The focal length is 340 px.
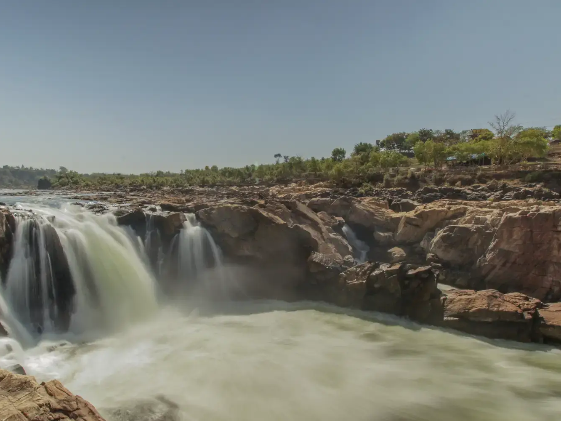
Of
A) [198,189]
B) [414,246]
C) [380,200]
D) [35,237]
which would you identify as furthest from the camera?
[198,189]

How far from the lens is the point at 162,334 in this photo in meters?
13.1

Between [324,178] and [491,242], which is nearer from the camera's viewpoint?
[491,242]

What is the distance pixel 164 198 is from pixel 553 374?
28370 millimetres

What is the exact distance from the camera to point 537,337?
1257cm

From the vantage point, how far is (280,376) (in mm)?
10267

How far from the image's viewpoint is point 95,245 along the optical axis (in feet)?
50.1

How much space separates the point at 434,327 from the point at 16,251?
16782 millimetres

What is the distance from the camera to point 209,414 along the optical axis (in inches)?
334

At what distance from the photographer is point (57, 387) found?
17.4ft

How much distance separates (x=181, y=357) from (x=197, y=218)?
894 cm

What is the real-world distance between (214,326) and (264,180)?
54.6m

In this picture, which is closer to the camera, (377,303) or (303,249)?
(377,303)

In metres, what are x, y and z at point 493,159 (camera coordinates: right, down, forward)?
(29.38, -7.01, 47.35)

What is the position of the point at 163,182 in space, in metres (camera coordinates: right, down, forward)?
(-26.06, -6.21, 74.60)

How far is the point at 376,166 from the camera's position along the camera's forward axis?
180 feet

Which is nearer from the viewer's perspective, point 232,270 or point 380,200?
point 232,270

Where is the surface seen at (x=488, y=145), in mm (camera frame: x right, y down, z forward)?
(29049, -9008, 47746)

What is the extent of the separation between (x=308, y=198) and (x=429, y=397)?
77.1 ft

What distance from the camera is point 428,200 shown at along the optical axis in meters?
28.2

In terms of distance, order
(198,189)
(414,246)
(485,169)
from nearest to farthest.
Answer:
(414,246) < (485,169) < (198,189)

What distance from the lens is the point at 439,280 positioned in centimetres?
1875

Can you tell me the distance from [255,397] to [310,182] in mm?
49798
